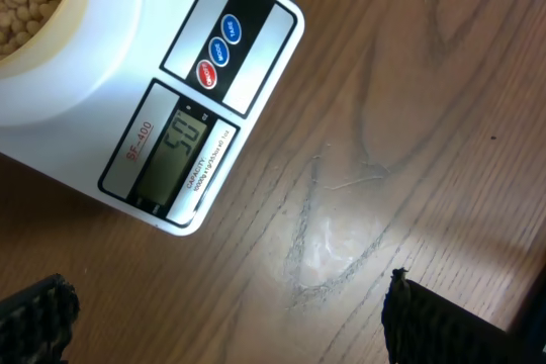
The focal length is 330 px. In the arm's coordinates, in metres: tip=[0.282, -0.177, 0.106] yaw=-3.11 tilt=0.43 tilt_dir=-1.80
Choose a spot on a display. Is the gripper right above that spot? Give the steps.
Display: pixel (182, 140)
Where the gripper would land: (210, 227)
Gap right in the image ≈ -0.016 m
Gap up in the image ≈ 0.054 m
Image right, in the arm's axes = (cos(yaw), sin(yaw)) = (cos(-3.11), sin(-3.11)) = (-1.000, -0.032)
Image up, in the arm's axes = (-sin(yaw), cos(yaw)) = (0.032, -1.000)
Move = gap right × image right + gap up × image up = -0.016 × (-1.000, -0.032) + 0.054 × (0.032, -1.000) = (0.018, -0.053) m
Goal = tip + move = (0.282, -0.177) + (0.018, -0.053) = (0.300, -0.230) m
Length of the move = √(0.018² + (-0.053)²) = 0.056 m
Lined up (within 0.02 m)? 0.056 ≥ 0.02, so no
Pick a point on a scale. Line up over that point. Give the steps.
Scale: pixel (142, 147)
Where the gripper would land: (210, 227)
Gap right in the image ≈ -0.038 m
Gap up in the image ≈ 0.049 m
Image right, in the arm's axes = (cos(yaw), sin(yaw)) = (cos(-3.11), sin(-3.11)) = (-1.000, -0.032)
Image up, in the arm's axes = (-sin(yaw), cos(yaw)) = (0.032, -1.000)
Move = gap right × image right + gap up × image up = -0.038 × (-1.000, -0.032) + 0.049 × (0.032, -1.000) = (0.040, -0.048) m
Goal = tip + move = (0.282, -0.177) + (0.040, -0.048) = (0.322, -0.225) m
Length of the move = √(0.040² + (-0.048)²) = 0.062 m
Lined up to begin with (within 0.02 m)? 0.062 ≥ 0.02, so no
